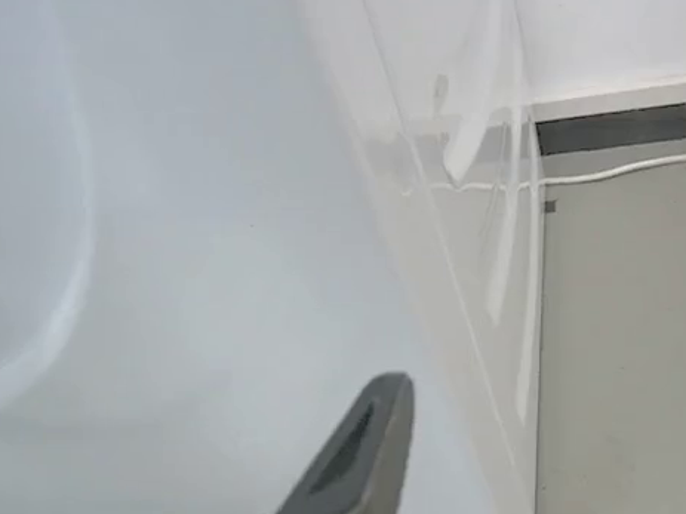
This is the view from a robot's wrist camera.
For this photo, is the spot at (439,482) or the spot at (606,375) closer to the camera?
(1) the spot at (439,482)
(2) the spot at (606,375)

1

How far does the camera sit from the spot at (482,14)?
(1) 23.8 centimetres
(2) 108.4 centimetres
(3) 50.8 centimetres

3

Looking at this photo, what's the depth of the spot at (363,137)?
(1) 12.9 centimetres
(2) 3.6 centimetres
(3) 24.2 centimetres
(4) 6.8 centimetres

3

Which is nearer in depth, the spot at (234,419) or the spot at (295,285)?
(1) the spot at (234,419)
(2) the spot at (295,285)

2

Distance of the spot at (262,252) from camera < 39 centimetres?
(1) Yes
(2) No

1

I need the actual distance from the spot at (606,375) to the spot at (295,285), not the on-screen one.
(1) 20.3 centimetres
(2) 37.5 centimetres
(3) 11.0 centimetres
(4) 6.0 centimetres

2

